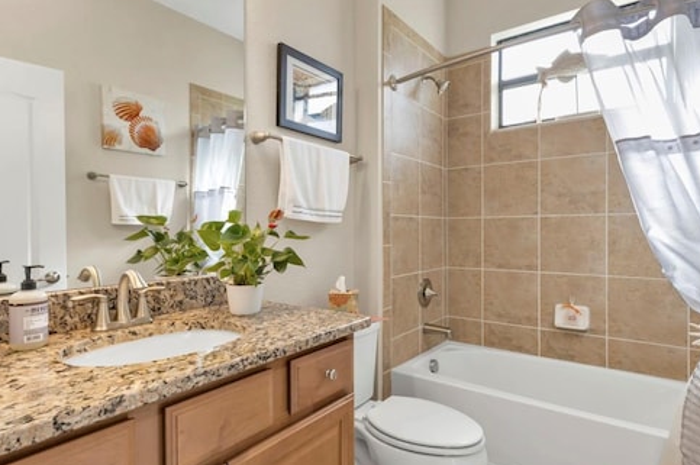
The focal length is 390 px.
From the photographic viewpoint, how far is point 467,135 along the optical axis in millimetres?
2601

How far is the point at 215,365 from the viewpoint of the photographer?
0.74 metres

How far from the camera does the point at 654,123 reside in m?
1.47

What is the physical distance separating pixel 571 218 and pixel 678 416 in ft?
3.71

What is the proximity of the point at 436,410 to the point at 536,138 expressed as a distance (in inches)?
66.0

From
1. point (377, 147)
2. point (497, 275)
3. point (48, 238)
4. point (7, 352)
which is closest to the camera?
point (7, 352)

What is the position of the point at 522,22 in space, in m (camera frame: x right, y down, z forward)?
(1.05, -1.28, 2.42)

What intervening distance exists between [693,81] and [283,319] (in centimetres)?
162

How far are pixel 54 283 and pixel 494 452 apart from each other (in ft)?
6.20

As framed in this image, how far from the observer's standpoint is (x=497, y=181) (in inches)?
98.4

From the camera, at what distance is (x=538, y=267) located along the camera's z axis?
2360 millimetres

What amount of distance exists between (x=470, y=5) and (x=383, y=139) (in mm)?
1298

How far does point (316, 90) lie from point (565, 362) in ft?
6.56

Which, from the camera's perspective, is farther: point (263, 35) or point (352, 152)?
point (352, 152)

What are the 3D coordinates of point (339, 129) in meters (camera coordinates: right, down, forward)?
(-0.05, -0.50, 1.94)

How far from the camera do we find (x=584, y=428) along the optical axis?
1.61 meters

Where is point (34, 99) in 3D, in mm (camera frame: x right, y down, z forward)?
(-774, -326, 968)

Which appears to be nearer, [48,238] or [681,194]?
[48,238]

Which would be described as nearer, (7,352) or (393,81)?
(7,352)

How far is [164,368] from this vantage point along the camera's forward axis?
2.36 ft

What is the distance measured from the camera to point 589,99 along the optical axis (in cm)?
224

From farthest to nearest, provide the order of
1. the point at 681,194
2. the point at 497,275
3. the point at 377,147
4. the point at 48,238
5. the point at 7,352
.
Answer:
the point at 497,275
the point at 377,147
the point at 681,194
the point at 48,238
the point at 7,352

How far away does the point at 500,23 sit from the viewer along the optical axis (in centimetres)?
250
